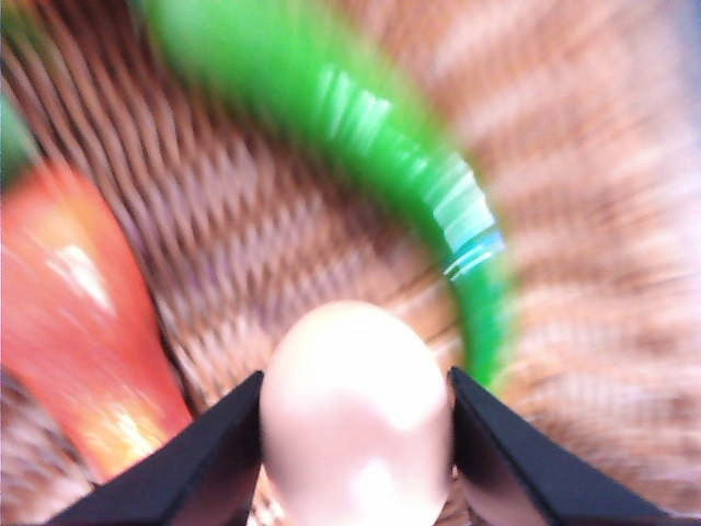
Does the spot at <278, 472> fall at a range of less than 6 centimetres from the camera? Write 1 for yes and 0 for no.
0
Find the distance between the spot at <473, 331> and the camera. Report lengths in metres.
~0.156 metres
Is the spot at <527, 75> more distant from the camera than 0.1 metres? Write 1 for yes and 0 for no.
1
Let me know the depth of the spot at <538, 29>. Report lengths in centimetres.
~14.9 centimetres
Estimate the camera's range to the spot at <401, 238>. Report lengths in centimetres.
~16.0 centimetres
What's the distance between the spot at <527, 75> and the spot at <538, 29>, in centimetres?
~1.4 centimetres
